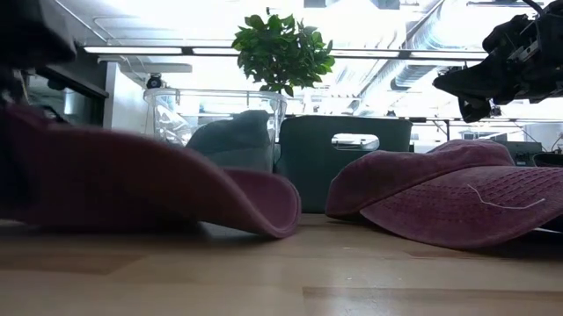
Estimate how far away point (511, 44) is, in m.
0.393
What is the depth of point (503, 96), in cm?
40.8
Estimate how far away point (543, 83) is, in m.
0.374
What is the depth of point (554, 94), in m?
0.385
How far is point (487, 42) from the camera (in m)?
0.431
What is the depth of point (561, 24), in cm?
38.6
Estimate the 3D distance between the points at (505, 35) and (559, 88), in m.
0.097
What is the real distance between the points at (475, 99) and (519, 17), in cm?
11.2
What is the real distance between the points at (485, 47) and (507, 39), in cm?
4.1
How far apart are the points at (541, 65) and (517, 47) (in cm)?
8.7
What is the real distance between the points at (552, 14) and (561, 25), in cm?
2.3
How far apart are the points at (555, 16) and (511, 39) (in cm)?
7.1
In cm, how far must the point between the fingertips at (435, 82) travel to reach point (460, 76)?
3.0
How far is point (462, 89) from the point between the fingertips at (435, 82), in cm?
3.5
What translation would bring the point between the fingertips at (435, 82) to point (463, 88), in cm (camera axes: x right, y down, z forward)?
2.7, 1.2, -1.9
